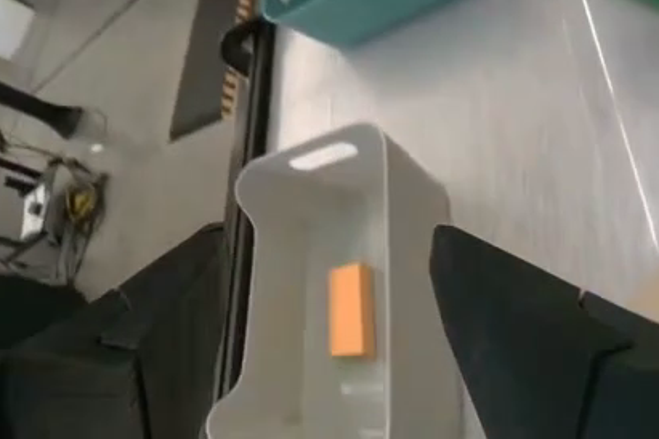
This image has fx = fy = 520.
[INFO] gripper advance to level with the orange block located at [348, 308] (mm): 207
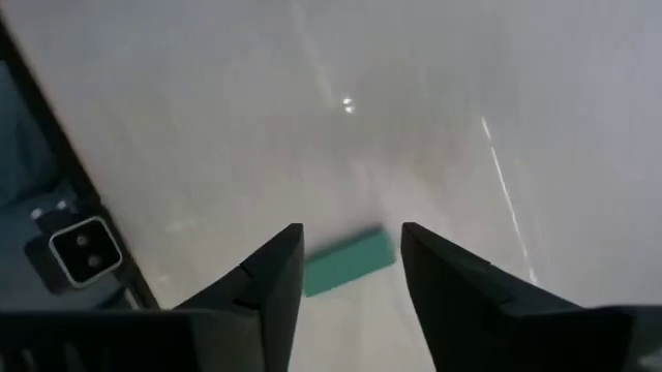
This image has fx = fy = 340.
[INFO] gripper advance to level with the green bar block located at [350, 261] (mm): 113
